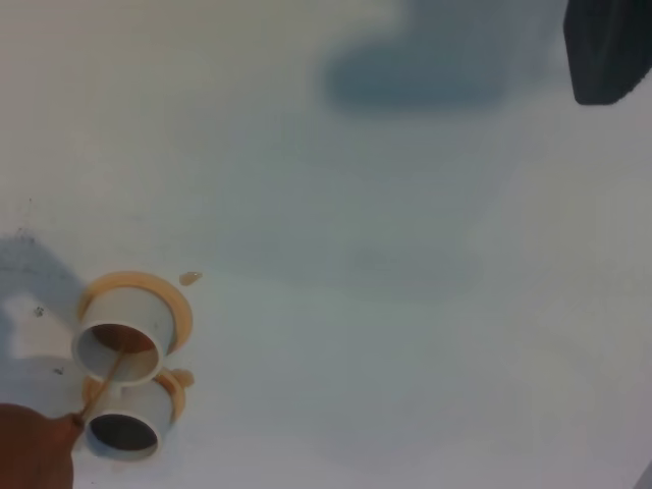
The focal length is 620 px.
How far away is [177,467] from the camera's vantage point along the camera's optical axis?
391 mm

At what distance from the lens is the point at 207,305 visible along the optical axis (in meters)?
0.337

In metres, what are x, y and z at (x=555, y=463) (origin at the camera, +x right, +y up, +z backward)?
(0.131, -0.125, -0.365)

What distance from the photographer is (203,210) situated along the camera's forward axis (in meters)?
0.311

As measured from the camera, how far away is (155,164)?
0.987 feet

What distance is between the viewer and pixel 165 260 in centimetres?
32.9

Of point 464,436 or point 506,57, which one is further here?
point 464,436

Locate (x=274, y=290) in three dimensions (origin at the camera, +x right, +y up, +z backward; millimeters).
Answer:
(-30, -23, -328)

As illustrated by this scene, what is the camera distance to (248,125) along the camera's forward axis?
28.5cm

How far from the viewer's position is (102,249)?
12.96 inches

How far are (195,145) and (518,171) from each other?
15.3cm

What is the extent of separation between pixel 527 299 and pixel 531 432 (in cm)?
8.7

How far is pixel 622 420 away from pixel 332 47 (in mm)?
260

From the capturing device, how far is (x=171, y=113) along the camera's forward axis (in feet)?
0.939

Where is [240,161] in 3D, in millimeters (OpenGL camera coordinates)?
(-43, 41, -295)

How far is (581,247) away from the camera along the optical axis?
0.307 meters

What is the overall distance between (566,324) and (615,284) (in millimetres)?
32

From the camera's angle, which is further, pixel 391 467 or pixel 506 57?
pixel 391 467

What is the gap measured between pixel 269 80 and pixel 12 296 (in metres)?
0.190

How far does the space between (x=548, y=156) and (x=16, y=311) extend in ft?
0.954
